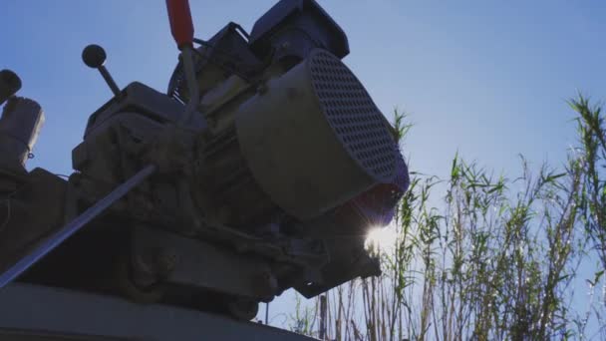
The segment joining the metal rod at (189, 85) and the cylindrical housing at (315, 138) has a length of 0.8 ft.
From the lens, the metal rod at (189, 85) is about 4.6 ft away.
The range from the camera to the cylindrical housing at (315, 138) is 4.3 ft.
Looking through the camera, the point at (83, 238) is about 4.6 ft away.
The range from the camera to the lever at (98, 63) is 4.8 ft.
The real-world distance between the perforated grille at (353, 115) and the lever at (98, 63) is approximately 1.4 ft.
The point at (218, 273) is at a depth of 4.7 ft.
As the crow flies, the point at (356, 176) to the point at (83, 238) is 1.4 ft.
